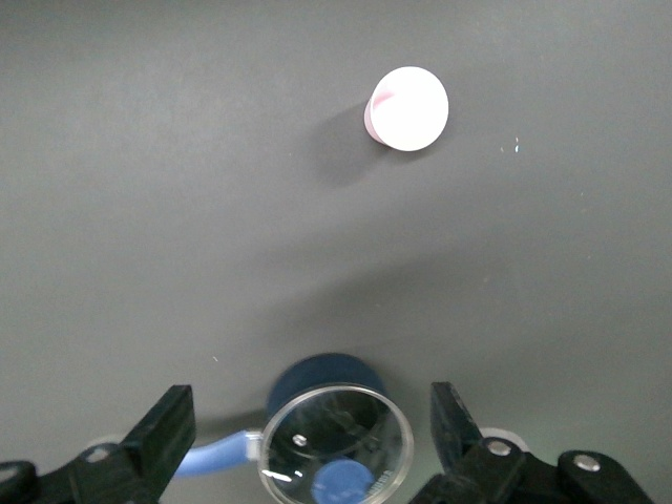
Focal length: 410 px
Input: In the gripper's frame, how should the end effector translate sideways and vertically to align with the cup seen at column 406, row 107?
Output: Right by 7.4 cm, then up by 18.2 cm
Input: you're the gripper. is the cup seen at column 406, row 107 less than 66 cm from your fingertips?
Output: Yes
